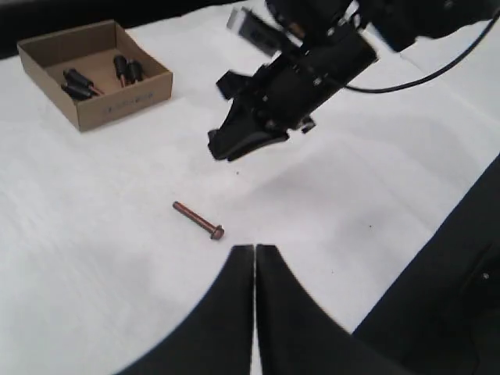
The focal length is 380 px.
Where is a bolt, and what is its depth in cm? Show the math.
Pixel: (197, 219)
Opposite edges: (178, 201), (222, 237)
Size in pixels = sqrt((222 - 178)^2 + (237 - 201)^2) = 57 px
Real size ≈ 7.2 cm
Distance = focal length * real size / size in pixels = 380 * 7.2 / 57 = 48.0 cm
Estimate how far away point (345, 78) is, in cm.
35.6
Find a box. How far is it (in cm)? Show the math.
Pixel: (117, 105)
Opposite edges: (42, 90), (144, 51)
Size in pixels = sqrt((144 - 42)^2 + (90 - 51)^2) = 109 px
Real size ≈ 15.5 cm
Distance = focal length * real size / size in pixels = 380 * 15.5 / 109 = 54.0 cm
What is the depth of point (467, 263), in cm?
54.4
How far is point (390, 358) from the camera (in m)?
0.435
